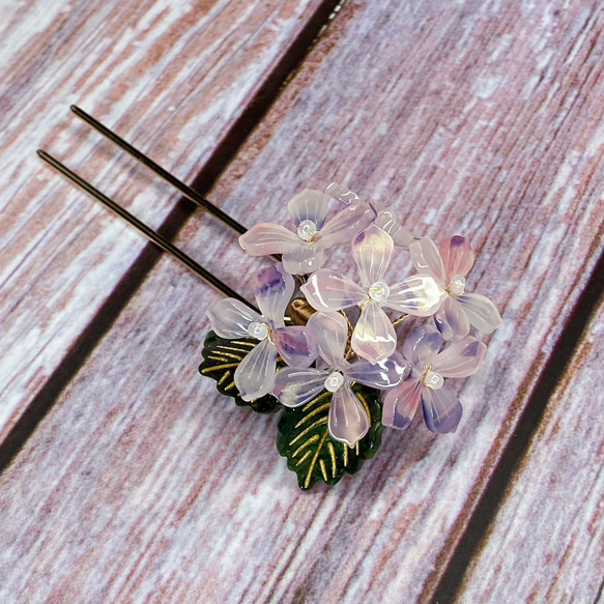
Judging by the image, how wide do you think the glass flower petal seen at [257, 371] is, in metres?

0.009

Which would need a longer box to fit in, the hair pin or the translucent petal seen at [347, 416]?

hair pin

Estimate the green leaf seen at [319, 442]'s real width, not how big it looks in the image. I need it in metres.

0.025

How long is the glass flower petal seen at [257, 371], as best you can tell, in metres?

0.015

What does the translucent petal seen at [347, 416] measure across, in metres?

0.009

